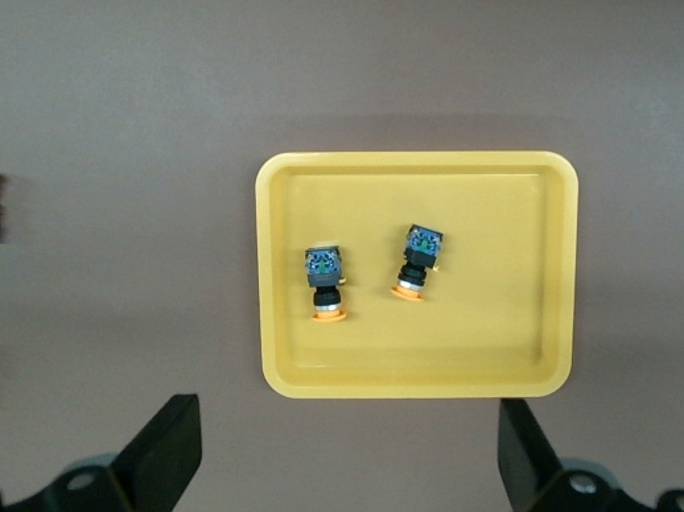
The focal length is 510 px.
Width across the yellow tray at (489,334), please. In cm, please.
Close to 33.3cm.
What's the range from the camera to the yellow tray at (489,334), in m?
Approximately 0.576m.
